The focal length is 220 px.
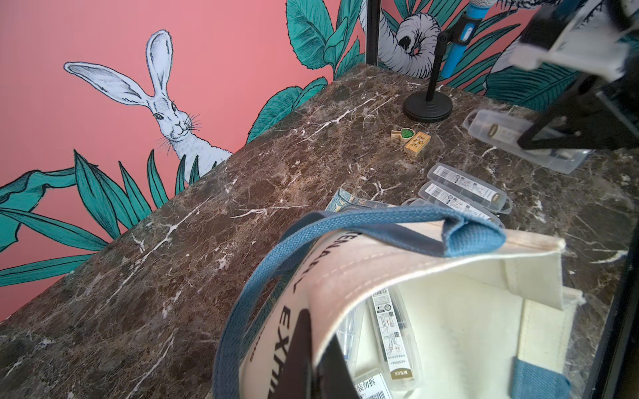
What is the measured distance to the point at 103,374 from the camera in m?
0.35

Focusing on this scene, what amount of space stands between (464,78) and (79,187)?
1.00 meters

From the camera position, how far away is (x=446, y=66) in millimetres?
525

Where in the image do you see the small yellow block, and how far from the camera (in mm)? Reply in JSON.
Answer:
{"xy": [418, 143], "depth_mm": 520}

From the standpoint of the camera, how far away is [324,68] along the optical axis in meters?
0.71

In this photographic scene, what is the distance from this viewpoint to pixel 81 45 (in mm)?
345

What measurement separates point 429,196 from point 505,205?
12.4 cm

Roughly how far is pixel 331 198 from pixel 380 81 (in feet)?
1.46

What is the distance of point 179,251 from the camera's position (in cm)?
45.7

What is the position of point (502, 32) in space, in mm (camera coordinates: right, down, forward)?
(481, -385, 570)

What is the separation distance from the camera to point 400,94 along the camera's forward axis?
64.4cm

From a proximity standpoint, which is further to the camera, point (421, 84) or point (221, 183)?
point (421, 84)

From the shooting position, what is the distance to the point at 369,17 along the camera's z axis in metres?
0.75

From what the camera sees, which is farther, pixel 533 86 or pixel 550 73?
pixel 533 86

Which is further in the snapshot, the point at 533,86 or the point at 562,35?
the point at 533,86

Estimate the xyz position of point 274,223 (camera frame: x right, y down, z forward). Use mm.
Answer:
(-80, 59, 457)

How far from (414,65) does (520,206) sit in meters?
0.59

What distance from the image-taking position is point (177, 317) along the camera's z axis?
1.246 ft
